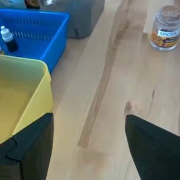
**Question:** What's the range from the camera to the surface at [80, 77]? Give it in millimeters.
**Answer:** ~294 mm

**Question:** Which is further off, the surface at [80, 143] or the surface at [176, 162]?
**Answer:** the surface at [80, 143]

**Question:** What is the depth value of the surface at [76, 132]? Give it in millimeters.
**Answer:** ~242 mm

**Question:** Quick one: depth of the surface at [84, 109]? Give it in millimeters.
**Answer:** ~261 mm

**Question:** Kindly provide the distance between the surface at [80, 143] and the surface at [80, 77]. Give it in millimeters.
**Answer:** ~104 mm

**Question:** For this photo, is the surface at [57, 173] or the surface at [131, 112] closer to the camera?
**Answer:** the surface at [57, 173]

